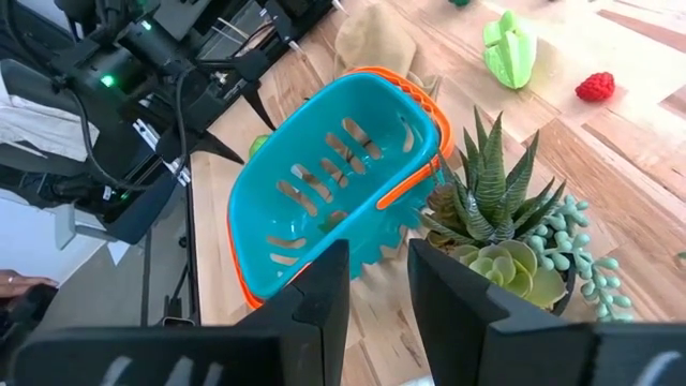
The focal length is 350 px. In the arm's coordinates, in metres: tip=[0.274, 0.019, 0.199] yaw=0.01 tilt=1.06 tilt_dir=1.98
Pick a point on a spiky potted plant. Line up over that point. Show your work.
Spiky potted plant: at (506, 232)
Going straight down, the gripper lands at: (528, 346)
Offset right in the picture ≈ 0.020 m (measured parallel to the ground, though from here the point appears left of the landing spot)
Offset up in the picture ≈ 0.053 m
Picture right, in the arm's axes = (cos(yaw), sin(yaw)) = (cos(0.01), sin(0.01)) = (1.000, 0.010)
Picture up, in the arm's axes = (-sin(yaw), cos(yaw)) = (-0.010, 1.000)
Move = offset right · picture right + offset up · picture up = 0.020 · (1.000, 0.010) + 0.053 · (-0.010, 1.000) = (0.019, 0.053) m
Target = tip + move = (0.274, 0.019) + (0.019, 0.053) = (0.293, 0.072) m
Length of the move = √(0.019² + 0.053²) = 0.056 m
Lined up before moving (within 0.02 m)? 0.056 ≥ 0.02, so no
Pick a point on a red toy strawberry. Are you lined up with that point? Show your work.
Red toy strawberry: at (594, 90)
Going straight down, the gripper lands at: (528, 346)
Offset right in the picture ≈ 0.107 m
Offset up in the picture ≈ 0.188 m
Picture right, in the arm's axes = (cos(yaw), sin(yaw)) = (cos(0.01), sin(0.01)) = (1.000, 0.010)
Picture up, in the arm's axes = (-sin(yaw), cos(yaw)) = (-0.010, 1.000)
Move = offset right · picture right + offset up · picture up = 0.107 · (1.000, 0.010) + 0.188 · (-0.010, 1.000) = (0.105, 0.189) m
Target = tip + move = (0.274, 0.019) + (0.105, 0.189) = (0.379, 0.208) m
Length of the move = √(0.105² + 0.189²) = 0.216 m
Lined up (within 0.02 m)? 0.216 ≥ 0.02, so no
